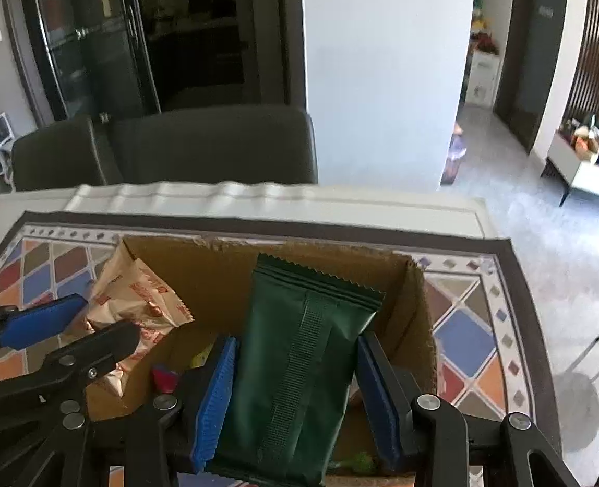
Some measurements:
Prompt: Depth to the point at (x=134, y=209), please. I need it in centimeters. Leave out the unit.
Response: 51.6

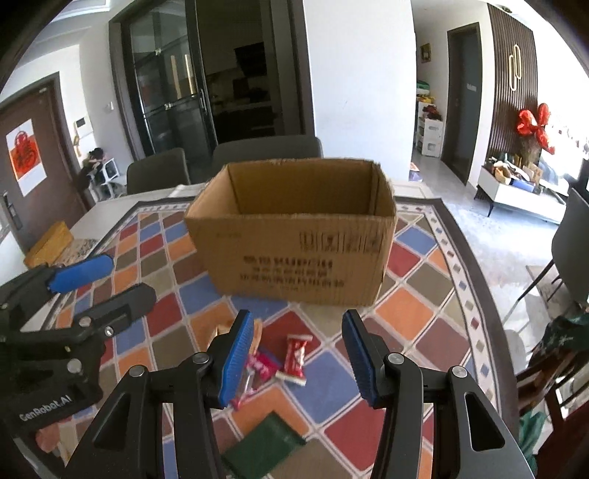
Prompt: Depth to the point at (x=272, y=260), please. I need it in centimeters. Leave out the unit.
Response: 25.4

